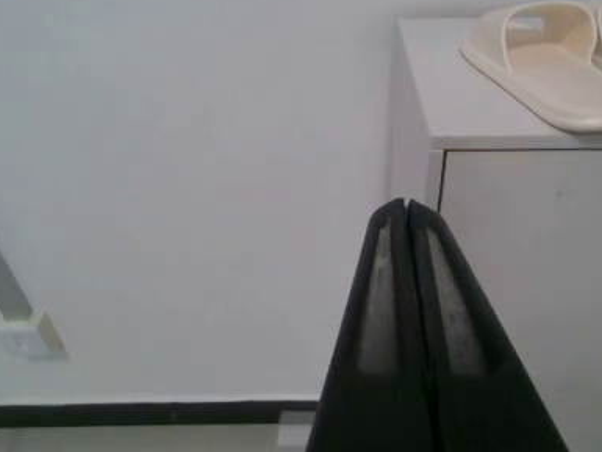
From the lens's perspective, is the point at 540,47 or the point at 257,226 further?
the point at 257,226

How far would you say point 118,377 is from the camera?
101.6 centimetres

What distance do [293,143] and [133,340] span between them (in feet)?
1.623

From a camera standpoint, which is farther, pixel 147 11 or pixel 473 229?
pixel 147 11

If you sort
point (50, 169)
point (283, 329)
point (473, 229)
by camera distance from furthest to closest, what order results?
point (283, 329)
point (50, 169)
point (473, 229)

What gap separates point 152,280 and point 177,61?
0.368m

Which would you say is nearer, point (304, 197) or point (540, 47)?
point (540, 47)

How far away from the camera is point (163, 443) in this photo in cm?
105.6

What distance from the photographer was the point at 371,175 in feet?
2.373

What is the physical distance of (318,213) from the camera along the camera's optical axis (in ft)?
2.510

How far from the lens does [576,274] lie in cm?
41.8

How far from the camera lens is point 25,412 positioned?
1.072 m

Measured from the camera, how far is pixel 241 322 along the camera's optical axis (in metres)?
0.911

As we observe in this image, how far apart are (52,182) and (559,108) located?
0.674 m

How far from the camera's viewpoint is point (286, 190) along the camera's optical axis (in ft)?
2.447

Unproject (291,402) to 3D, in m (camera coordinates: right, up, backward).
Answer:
(-0.018, -0.359, -1.032)

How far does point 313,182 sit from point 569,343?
403mm

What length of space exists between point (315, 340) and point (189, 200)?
34.7cm

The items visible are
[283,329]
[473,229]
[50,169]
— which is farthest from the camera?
[283,329]

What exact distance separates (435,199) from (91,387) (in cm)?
90.1

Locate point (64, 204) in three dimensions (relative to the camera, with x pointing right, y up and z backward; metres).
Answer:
(-0.339, 0.031, -0.783)

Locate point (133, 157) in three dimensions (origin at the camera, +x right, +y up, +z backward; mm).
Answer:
(-227, 94, -732)

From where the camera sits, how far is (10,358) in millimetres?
994
